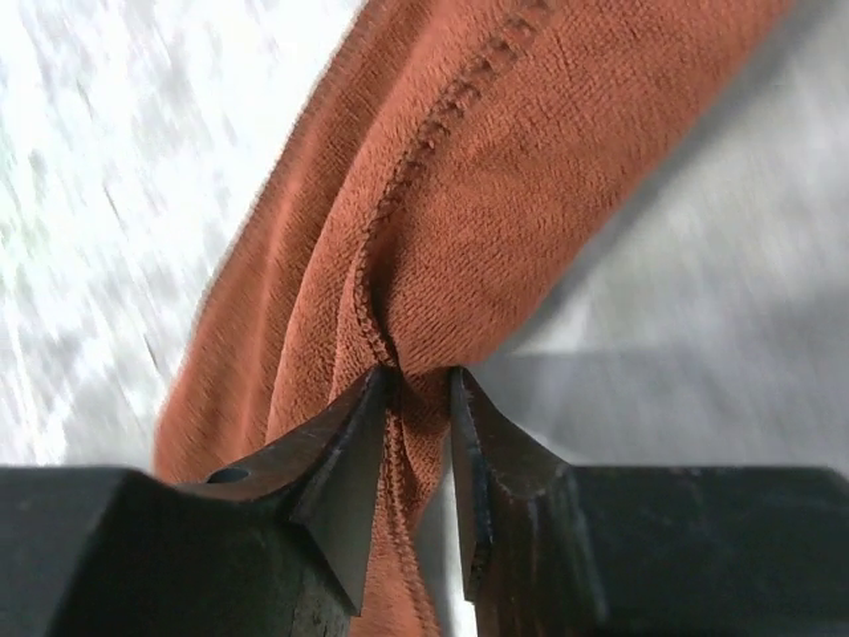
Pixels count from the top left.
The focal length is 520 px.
> The brown towel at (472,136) - right of the hand or not?
yes
> what's the forward distance to the brown towel from the fingertips along the gripper's axis
A rough figure will do.
0.03 m
